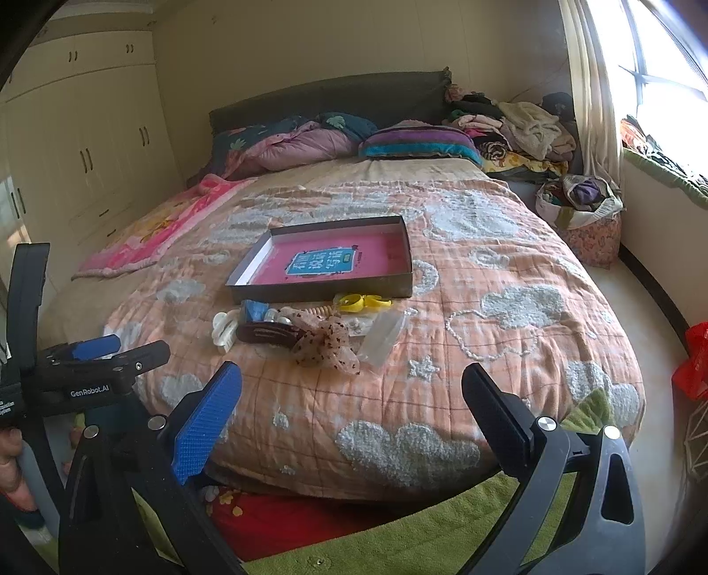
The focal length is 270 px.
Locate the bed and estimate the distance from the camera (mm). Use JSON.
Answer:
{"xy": [509, 274], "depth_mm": 405}

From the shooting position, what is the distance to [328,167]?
4.275 ft

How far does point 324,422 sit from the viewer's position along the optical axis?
10.65 inches

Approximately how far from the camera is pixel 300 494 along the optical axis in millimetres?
269

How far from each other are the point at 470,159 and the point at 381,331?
1.25 meters

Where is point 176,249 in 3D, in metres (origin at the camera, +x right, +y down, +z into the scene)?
(-0.548, -0.126, 0.716)

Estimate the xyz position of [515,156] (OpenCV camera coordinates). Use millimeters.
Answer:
(1054, -860, 1362)

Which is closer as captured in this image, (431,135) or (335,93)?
(431,135)

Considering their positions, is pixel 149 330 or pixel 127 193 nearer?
pixel 149 330

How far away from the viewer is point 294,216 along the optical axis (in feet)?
2.35

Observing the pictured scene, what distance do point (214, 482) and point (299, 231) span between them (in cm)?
52.9

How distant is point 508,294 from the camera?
36.8cm

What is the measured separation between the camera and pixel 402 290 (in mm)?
390

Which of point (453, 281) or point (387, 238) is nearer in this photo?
point (453, 281)

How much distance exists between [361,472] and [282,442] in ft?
0.32

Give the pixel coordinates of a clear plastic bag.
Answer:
(382,338)

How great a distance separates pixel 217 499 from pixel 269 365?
24.7 cm

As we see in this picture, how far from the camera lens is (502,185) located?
2.522 feet

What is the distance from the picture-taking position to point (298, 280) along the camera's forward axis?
466 millimetres
